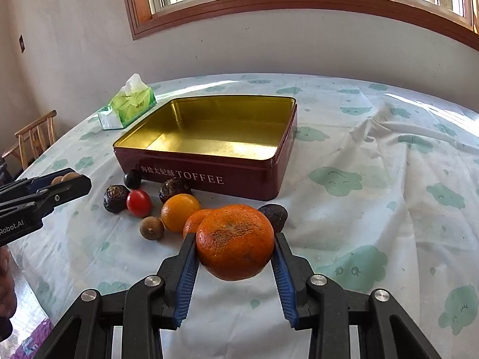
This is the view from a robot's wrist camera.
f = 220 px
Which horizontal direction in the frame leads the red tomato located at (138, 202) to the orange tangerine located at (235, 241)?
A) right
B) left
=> A) right
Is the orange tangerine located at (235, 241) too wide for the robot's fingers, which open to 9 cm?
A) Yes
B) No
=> B) No
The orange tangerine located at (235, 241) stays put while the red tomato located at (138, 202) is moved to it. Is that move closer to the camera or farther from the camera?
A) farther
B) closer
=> B) closer
